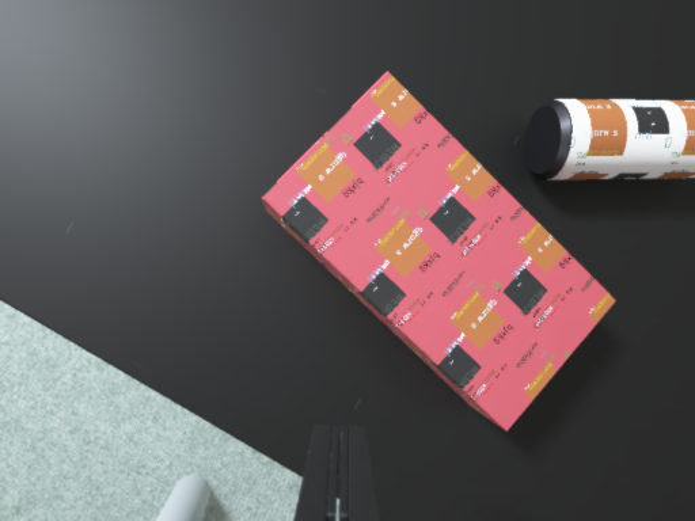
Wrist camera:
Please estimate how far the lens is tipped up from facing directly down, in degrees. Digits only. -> 8
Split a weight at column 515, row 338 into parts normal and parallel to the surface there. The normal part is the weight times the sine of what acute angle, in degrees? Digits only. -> 90
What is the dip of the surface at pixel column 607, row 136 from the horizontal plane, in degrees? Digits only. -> 12
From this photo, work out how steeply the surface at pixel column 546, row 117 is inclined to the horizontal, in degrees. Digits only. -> 90
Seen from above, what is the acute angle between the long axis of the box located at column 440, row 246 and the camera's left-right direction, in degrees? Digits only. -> 43
